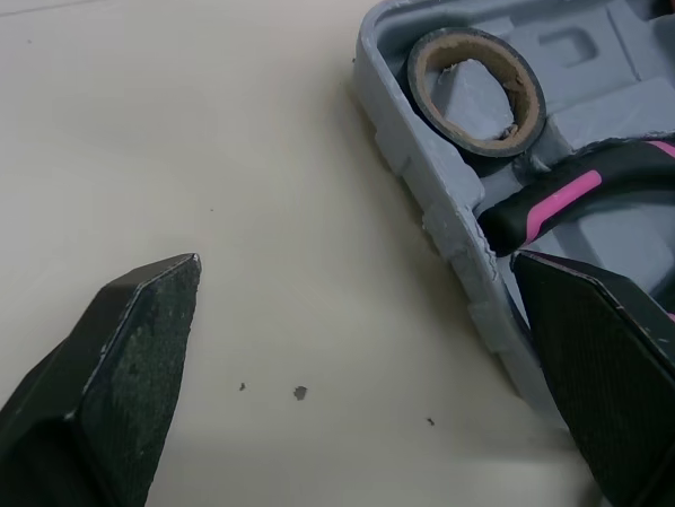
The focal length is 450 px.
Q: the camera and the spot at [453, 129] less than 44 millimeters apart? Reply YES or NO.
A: NO
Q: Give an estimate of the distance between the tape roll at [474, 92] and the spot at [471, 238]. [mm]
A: ~44 millimeters
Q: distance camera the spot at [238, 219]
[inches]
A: ~4.1 inches
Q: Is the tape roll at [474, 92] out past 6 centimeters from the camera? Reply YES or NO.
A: YES
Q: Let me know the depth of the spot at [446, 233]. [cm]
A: ~10.3 centimeters
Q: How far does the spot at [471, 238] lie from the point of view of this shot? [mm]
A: ~95 millimeters
